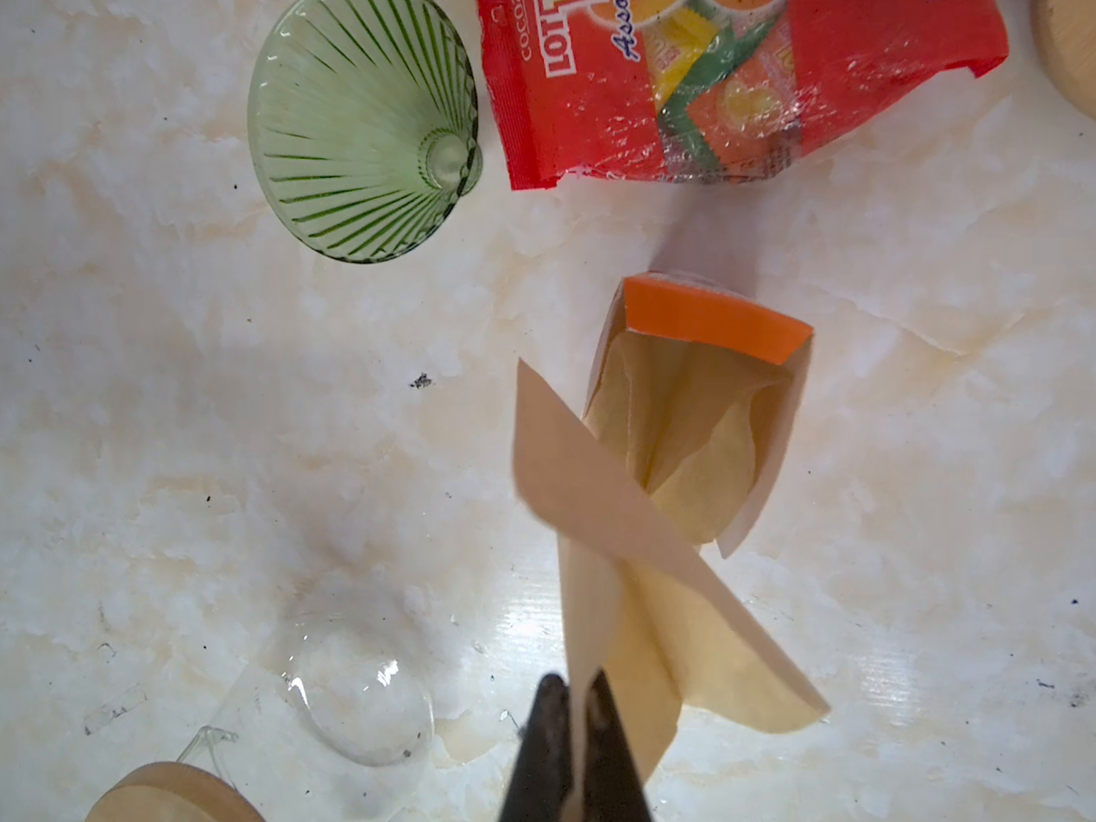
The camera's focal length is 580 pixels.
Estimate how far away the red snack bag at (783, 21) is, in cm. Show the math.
Physical span ≈ 18.5 cm
Edges: (483, 33), (996, 13)
Span in pixels = √((996 - 483)² + (33 - 13)²) = 513 px
Distance = focal length × physical span / span in pixels = 580 × 18.5 / 513 = 20.9 cm
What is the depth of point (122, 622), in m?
0.387
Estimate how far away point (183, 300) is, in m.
0.340
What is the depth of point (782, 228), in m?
0.257
